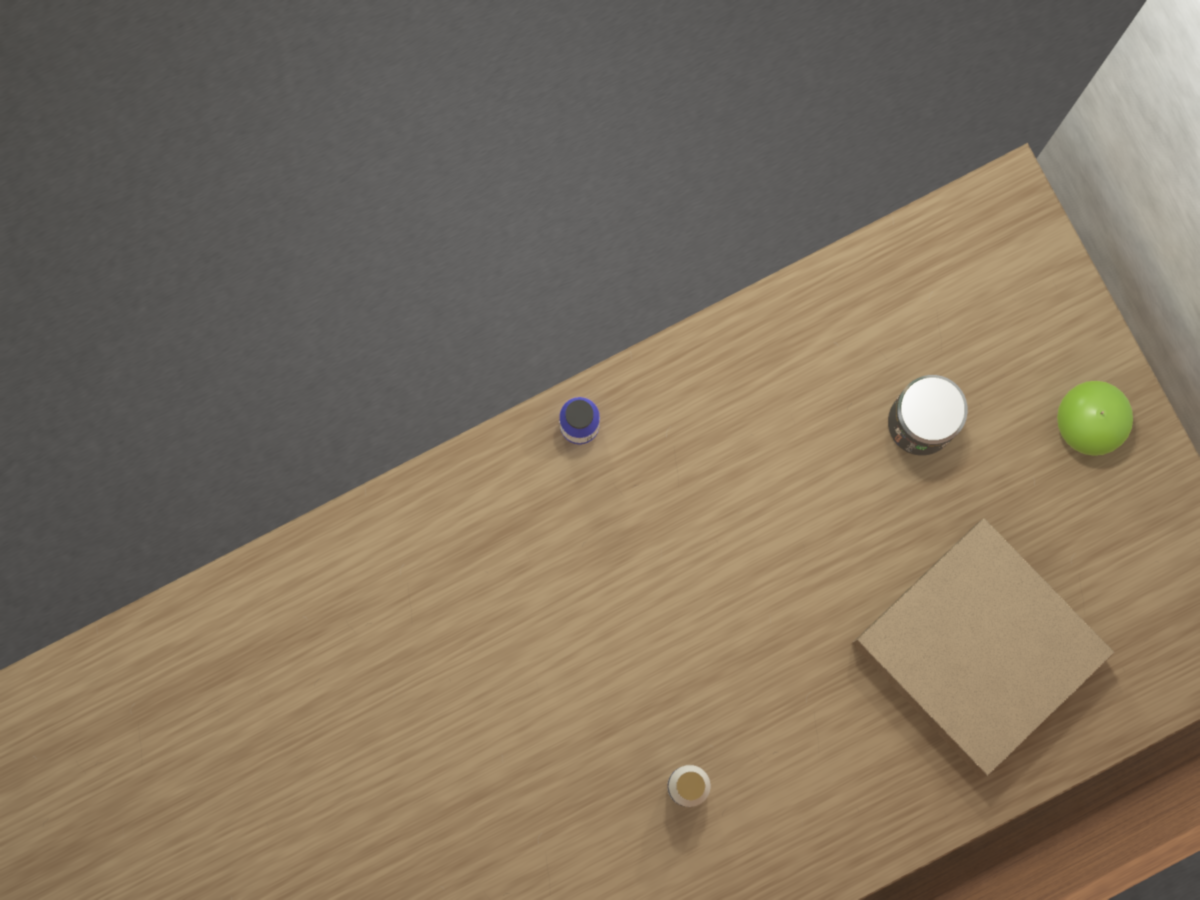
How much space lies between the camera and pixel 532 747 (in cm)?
305.6

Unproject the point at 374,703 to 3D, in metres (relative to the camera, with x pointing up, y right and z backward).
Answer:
(-0.274, -0.244, -3.061)

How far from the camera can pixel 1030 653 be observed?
118.20 inches

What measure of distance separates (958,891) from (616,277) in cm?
118.4

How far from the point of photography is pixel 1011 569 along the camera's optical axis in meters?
3.013

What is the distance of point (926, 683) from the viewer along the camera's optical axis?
2.998 meters

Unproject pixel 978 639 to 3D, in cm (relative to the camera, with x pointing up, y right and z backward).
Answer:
(-20.1, 40.2, -300.4)

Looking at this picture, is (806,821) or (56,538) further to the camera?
(56,538)

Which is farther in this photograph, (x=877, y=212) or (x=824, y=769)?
(x=877, y=212)

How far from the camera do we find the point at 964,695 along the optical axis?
9.831 ft

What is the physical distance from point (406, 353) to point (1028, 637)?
3.971ft

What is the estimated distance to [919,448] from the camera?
3038 mm

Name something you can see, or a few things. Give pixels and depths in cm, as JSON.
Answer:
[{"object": "box", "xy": [983, 648], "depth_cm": 300.3}]

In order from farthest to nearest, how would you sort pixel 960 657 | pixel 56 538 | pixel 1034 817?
pixel 56 538 > pixel 1034 817 > pixel 960 657

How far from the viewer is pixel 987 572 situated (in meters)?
3.013

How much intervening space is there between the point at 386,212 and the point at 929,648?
1262 mm

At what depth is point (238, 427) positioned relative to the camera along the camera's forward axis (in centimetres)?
390.3

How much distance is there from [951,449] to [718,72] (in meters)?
1.041
